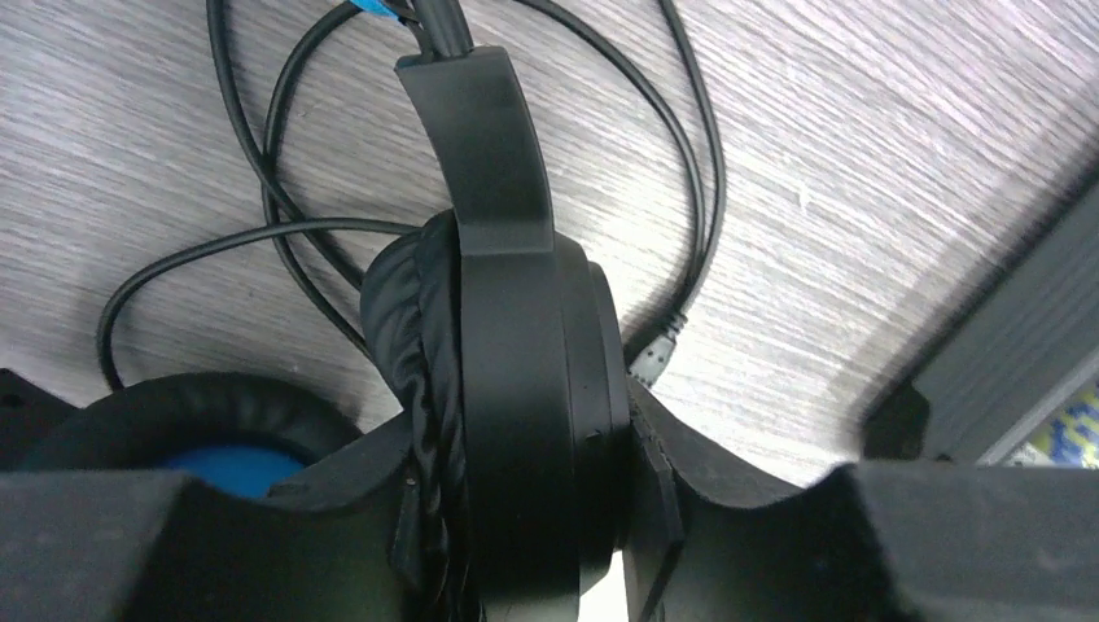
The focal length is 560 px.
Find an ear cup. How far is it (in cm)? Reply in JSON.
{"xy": [176, 414], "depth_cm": 15.4}
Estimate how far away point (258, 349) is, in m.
0.187
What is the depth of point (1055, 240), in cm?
21.0
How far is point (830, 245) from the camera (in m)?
0.208
